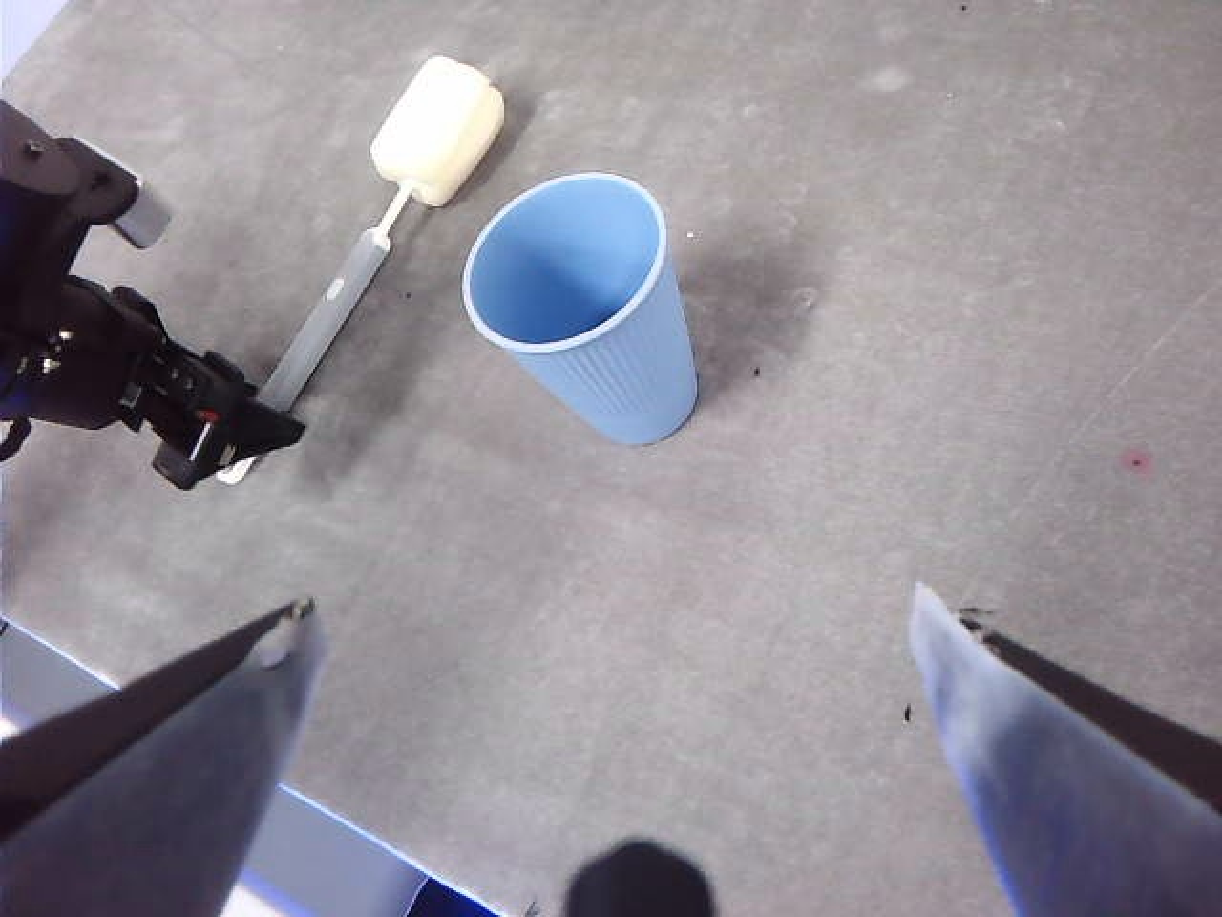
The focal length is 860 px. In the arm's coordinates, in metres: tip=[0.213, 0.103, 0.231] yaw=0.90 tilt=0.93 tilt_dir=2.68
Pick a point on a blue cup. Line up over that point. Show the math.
Blue cup: pixel (569, 285)
Spot straight below the gripper: (782, 822)
Error right in the picture ≈ -0.068 m
Error up in the picture ≈ 0.216 m
Picture right, in the arm's axes = (cos(yaw), sin(yaw)) = (cos(0.90), sin(0.90)) = (0.622, 0.783)
Picture up, in the arm's axes = (-sin(yaw), cos(yaw)) = (-0.783, 0.622)
Move = error right * picture right + error up * picture up = -0.068 * (0.622, 0.783) + 0.216 * (-0.783, 0.622) = (-0.211, 0.081) m
New position = tip + move = (0.213, 0.103) + (-0.211, 0.081) = (0.002, 0.184) m
Distance to move = sqrt((-0.211)^2 + 0.081^2) = 0.226 m
Lined up to begin with (within 0.02 m)? 0.226 >= 0.02, so no
